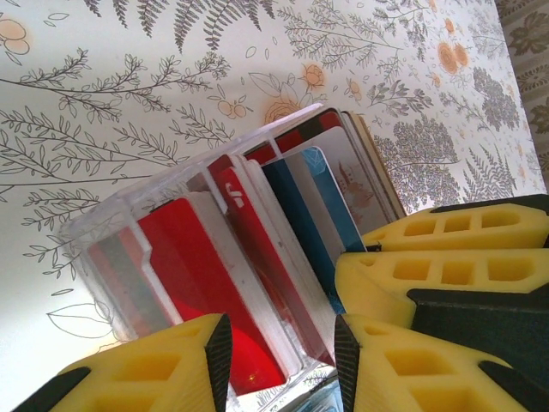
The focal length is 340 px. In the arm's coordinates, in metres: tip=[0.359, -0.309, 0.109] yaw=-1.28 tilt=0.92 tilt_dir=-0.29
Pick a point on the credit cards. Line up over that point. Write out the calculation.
Credit cards: at (193, 257)
Where the gripper would land: (239, 324)
Offset right in the picture ≈ -0.015 m
Offset up in the picture ≈ 0.022 m
Picture right, in the arm's axes = (cos(yaw), sin(yaw)) = (cos(-1.28), sin(-1.28)) = (0.287, -0.958)
Picture up, in the arm's axes = (-sin(yaw), cos(yaw)) = (0.958, 0.287)
Move = offset right * picture right + offset up * picture up = -0.015 * (0.287, -0.958) + 0.022 * (0.958, 0.287) = (0.017, 0.021) m
New position = tip + move = (0.359, -0.309) + (0.017, 0.021) = (0.376, -0.288) m
Length of the move = sqrt(0.017^2 + 0.021^2) = 0.027 m
Lined up already (within 0.02 m)? 0.027 >= 0.02, so no
